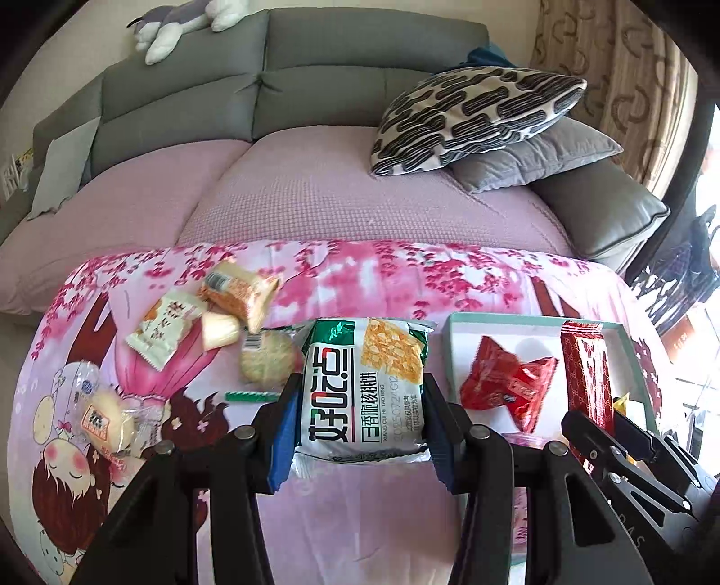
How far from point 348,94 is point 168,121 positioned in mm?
599

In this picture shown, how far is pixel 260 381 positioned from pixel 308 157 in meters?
0.470

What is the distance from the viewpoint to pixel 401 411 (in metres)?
0.100

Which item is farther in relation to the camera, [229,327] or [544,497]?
[229,327]

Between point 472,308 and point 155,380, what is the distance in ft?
1.125

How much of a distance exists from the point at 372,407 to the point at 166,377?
22.7 cm

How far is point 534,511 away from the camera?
50 millimetres

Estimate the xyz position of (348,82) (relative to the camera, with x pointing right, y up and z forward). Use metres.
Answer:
(-0.032, 0.678, 0.618)

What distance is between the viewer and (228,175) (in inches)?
19.10

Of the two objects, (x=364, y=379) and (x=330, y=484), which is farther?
(x=330, y=484)

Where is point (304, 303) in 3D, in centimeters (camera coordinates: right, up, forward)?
(-5.6, 0.7, 28.4)

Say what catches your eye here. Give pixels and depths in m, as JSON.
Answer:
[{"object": "pink cherry-blossom cartoon cloth", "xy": [360, 270], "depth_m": 0.312}]

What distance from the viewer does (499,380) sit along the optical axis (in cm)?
19.5

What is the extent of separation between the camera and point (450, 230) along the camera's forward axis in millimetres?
383

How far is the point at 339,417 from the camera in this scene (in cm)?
9.7

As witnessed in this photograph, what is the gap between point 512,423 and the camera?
0.691ft

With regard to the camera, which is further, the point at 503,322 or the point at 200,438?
the point at 503,322

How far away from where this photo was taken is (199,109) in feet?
1.963
